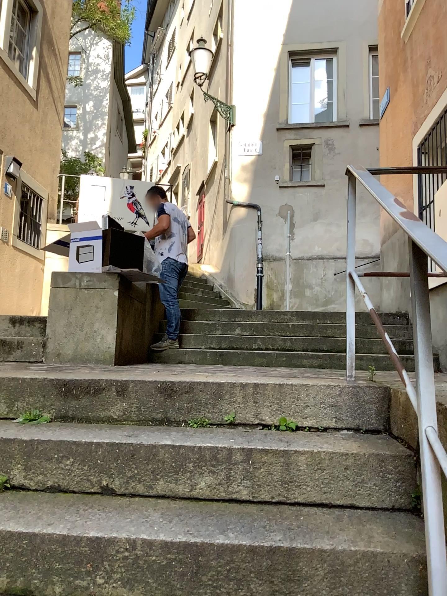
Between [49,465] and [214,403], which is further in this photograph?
[214,403]

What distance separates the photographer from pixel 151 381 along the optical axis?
1970 mm

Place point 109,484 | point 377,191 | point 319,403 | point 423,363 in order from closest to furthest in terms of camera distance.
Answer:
1. point 423,363
2. point 377,191
3. point 109,484
4. point 319,403

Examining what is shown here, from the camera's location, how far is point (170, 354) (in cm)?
448

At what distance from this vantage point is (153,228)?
486 cm

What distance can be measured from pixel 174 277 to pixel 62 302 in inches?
59.3

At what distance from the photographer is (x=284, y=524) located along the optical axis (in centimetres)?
135

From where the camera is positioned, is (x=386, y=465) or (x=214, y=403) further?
(x=214, y=403)

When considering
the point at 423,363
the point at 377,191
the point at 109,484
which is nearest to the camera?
the point at 423,363

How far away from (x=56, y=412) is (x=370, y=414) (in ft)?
3.91

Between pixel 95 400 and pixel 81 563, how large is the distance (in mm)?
733

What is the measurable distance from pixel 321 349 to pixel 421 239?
3.75 meters

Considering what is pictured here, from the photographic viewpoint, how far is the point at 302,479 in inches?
60.4

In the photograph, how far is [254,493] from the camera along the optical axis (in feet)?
5.01

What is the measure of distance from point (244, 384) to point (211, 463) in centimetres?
44

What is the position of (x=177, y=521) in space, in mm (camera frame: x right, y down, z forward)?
(-129, 610, 1346)

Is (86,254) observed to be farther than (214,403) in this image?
Yes

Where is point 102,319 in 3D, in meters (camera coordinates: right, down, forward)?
(-0.87, 0.16, 3.54)

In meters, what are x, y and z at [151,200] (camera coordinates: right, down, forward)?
(-0.70, -0.92, 4.78)

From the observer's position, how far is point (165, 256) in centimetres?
484

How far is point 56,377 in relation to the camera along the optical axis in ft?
6.44

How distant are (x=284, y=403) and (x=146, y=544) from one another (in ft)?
2.59

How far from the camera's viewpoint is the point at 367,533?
1.30 meters
